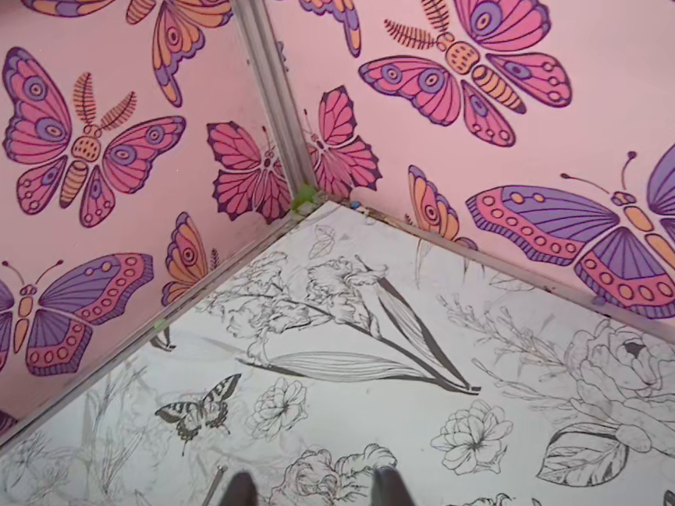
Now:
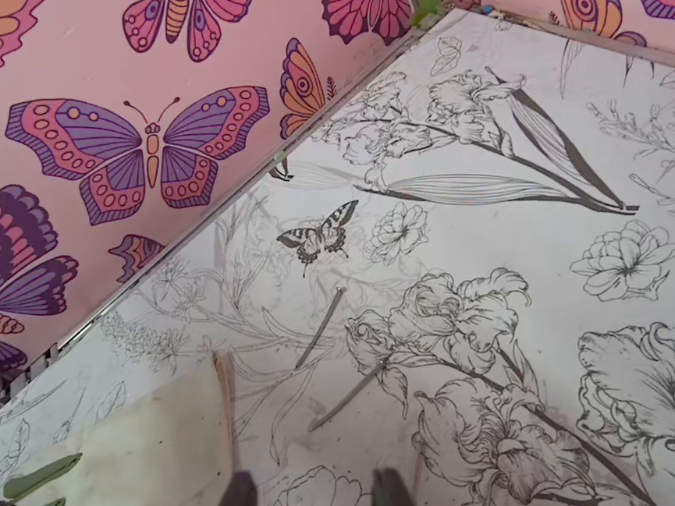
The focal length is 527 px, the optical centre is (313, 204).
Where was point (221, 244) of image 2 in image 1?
[91, 418]
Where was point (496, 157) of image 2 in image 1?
[366, 337]
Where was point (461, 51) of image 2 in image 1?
[334, 239]
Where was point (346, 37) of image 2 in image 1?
[232, 215]
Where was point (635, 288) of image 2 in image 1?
[482, 461]
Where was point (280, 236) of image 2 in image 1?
[159, 410]
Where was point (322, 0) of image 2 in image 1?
[213, 181]
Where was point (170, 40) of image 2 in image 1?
[63, 205]
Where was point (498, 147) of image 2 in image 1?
[367, 329]
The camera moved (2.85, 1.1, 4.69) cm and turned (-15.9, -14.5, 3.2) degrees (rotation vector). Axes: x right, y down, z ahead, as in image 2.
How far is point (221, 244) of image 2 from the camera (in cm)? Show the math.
Match in image 1: (91, 418)
Lens distortion: small, but non-square pixels can throw off triangulation
Depth by eye ≈ 58.6 cm
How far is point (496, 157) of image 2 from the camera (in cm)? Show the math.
Match in image 1: (366, 337)
Lens distortion: small, but non-square pixels can throw off triangulation
Depth by eye ≈ 47.5 cm
